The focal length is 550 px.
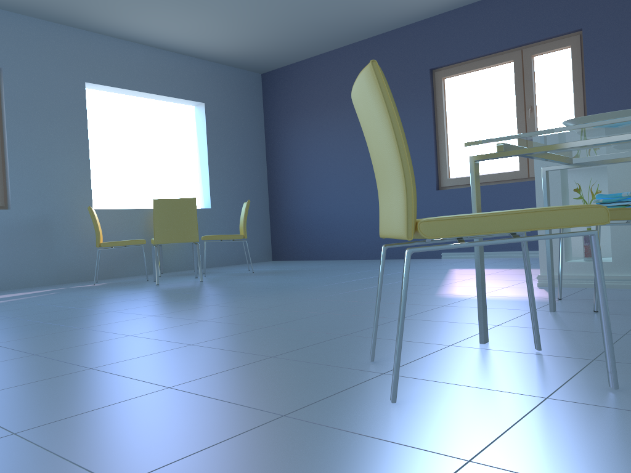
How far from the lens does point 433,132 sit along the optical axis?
5.69 meters

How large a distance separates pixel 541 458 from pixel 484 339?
0.80 meters

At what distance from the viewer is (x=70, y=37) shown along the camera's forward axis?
5.34 meters

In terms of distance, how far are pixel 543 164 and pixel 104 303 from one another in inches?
103

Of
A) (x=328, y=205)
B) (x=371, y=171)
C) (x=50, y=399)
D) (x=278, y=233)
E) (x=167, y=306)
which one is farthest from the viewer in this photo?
(x=278, y=233)

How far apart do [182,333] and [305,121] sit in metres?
5.08

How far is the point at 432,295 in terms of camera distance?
2761mm

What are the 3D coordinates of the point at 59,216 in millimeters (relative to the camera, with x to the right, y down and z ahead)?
(-2431, -190, 5189)

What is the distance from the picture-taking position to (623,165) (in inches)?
103

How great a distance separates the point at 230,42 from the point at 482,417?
18.9 ft

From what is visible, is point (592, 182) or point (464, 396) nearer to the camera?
point (464, 396)

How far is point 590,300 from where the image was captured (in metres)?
2.30

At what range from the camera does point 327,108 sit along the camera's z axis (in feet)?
21.6

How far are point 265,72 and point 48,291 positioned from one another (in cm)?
411

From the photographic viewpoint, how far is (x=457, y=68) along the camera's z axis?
18.1 ft

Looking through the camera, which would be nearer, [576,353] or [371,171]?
[576,353]

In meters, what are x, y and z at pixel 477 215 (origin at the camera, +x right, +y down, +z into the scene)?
(0.33, -0.04, 1.10)

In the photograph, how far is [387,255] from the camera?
6.11m

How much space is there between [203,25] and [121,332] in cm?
418

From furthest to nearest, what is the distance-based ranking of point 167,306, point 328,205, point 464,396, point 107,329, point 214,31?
point 328,205, point 214,31, point 167,306, point 107,329, point 464,396

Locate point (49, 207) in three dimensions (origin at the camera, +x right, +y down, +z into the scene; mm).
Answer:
(-2494, -275, 5126)

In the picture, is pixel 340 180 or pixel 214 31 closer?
pixel 214 31

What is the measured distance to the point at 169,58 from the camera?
619 centimetres
